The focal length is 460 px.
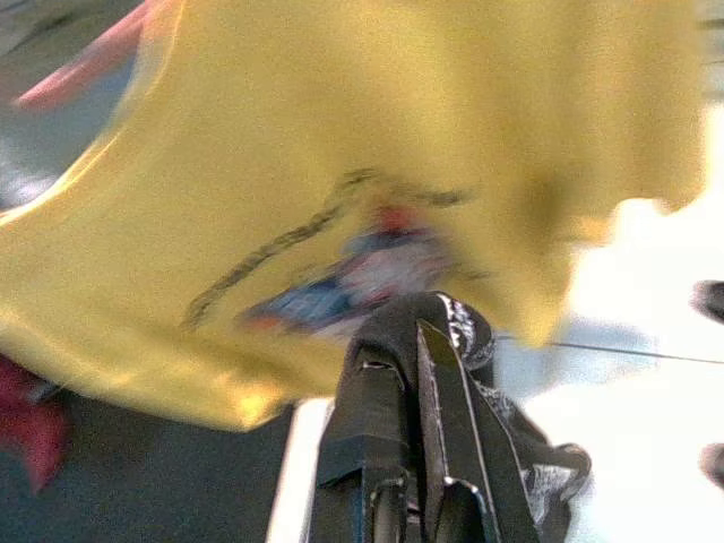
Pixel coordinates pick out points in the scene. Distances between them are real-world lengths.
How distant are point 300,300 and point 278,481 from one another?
27.45 inches

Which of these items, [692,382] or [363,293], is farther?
[692,382]

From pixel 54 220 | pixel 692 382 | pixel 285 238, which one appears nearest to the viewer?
pixel 54 220

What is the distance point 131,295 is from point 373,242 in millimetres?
149

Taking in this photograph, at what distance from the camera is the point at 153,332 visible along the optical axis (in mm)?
268

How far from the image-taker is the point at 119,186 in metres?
0.189

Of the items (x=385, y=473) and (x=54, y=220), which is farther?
(x=54, y=220)

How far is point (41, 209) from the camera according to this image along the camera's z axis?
18.3 cm

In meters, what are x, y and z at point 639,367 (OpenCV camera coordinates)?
(0.443, 0.154, 0.737)

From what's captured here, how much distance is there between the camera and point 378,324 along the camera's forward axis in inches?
3.97

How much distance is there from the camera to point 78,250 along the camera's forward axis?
20.3 centimetres

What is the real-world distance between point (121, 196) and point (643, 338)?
803 mm

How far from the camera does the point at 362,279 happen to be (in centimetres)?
33.4

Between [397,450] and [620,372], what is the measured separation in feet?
2.634

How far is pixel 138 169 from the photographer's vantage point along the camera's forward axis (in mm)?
186

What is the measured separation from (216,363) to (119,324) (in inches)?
3.32

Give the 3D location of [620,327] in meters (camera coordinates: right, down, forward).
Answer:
(0.431, 0.094, 0.772)

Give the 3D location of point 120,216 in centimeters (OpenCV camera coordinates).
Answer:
(-10.6, -2.4, 20.0)

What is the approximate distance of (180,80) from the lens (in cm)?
16.4

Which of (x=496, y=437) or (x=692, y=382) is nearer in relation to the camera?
(x=496, y=437)

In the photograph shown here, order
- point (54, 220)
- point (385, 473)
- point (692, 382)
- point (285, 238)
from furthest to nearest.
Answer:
point (692, 382) → point (285, 238) → point (54, 220) → point (385, 473)

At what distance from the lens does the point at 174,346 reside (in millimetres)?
287

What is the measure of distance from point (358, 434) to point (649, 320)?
83.6 cm
